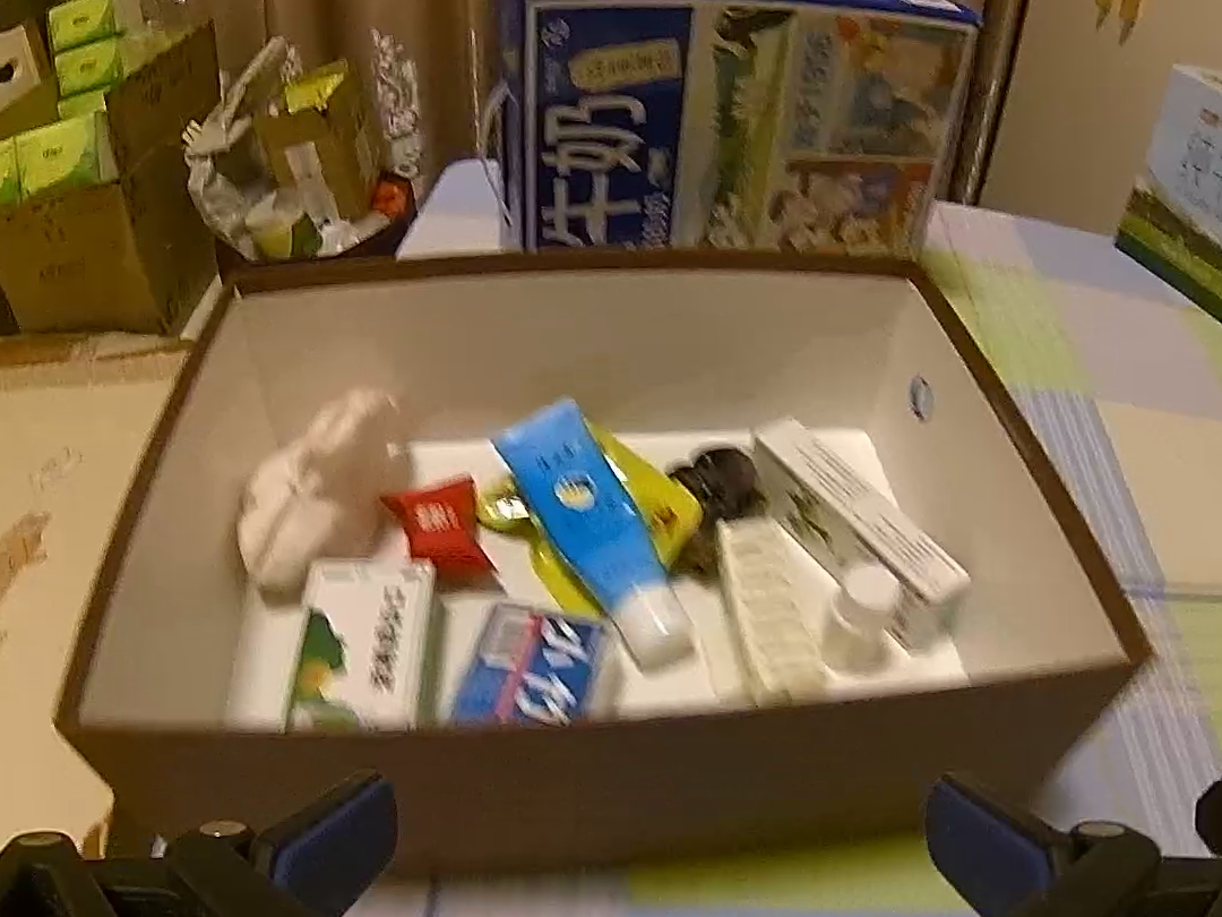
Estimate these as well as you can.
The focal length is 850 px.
Question: the depth at the big blue milk carton at (x=730, y=104)?
Answer: 16.7 inches.

Question: the depth at the blue tube?
Answer: 15.7 inches.

Question: the depth at the red candy packet?
Answer: 15.0 inches.

Question: the depth at the white bottle at (x=855, y=626)?
Answer: 13.7 inches.

Question: Is the blue tube's width under 4 inches? Return a boolean.
Answer: True

Question: How much distance lies between the red candy packet at (x=435, y=514) and the white bottle at (x=855, y=626), point to point?
Answer: 7.7 inches.

